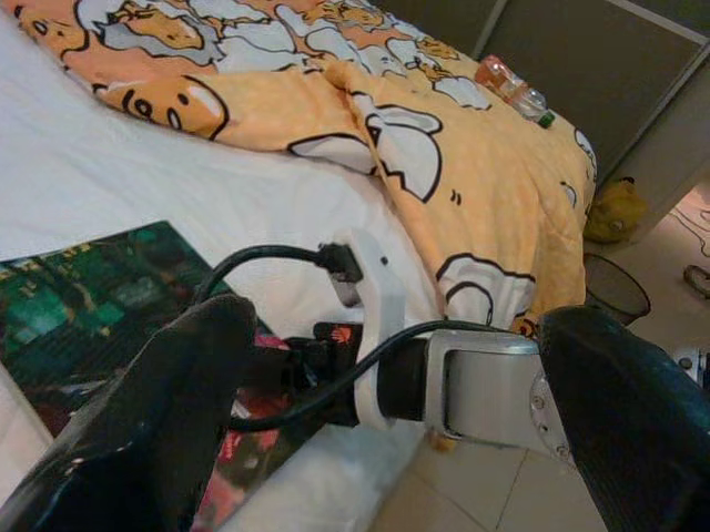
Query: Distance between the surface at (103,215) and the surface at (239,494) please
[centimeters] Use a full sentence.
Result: Between the surface at (103,215) and the surface at (239,494), the distance is 23.9 centimeters.
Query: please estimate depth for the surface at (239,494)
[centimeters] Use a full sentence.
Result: The distance from the camera to the surface at (239,494) is 24.2 centimeters.
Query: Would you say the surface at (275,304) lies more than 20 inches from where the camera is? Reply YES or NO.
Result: NO
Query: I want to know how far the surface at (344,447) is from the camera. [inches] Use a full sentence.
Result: The depth of the surface at (344,447) is 11.9 inches.
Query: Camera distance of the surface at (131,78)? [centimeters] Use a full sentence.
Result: The surface at (131,78) lies at roughly 46.7 centimeters from the camera.
